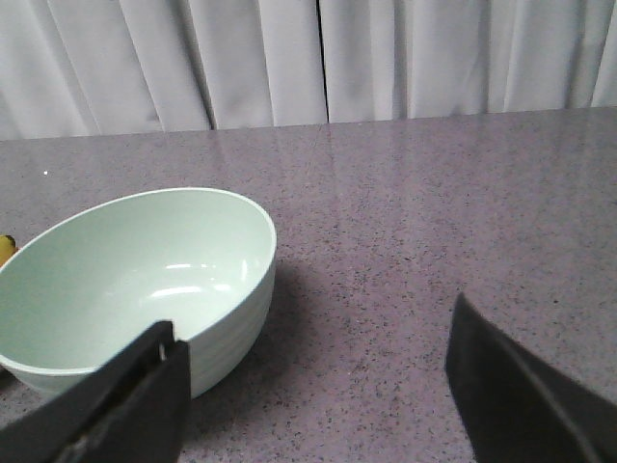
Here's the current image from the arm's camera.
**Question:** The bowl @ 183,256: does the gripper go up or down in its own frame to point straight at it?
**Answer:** down

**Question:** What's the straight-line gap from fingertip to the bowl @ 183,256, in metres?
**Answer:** 0.331

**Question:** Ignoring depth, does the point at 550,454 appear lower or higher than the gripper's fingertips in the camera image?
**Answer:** lower

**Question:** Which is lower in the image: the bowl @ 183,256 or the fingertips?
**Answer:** the fingertips

